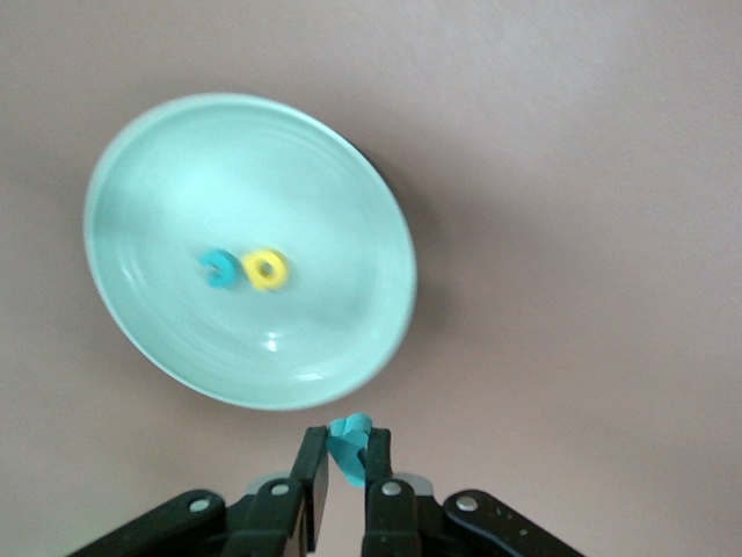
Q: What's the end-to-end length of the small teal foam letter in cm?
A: 2.0
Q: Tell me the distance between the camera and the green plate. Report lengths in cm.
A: 26.5
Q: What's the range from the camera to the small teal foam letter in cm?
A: 14.8
